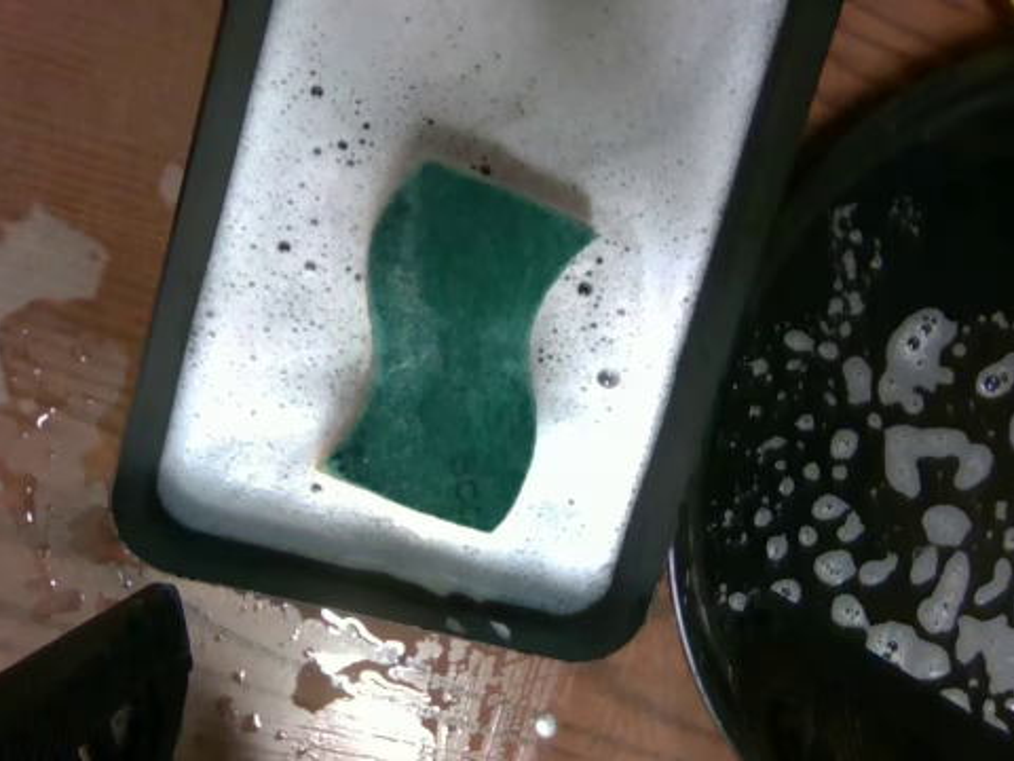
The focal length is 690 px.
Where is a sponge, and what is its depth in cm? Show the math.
Location: (461, 349)
Edge pixels: (408, 506), (496, 186)
Apparent size = √((496 − 408)² + (506 − 186)²) = 332 px
Actual size ≈ 11.6 cm
Depth = focal length × actual size / apparent size = 690 × 11.6 / 332 = 24.1 cm
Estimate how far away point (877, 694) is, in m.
0.066
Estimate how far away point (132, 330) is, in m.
0.253
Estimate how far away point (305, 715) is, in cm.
28.1
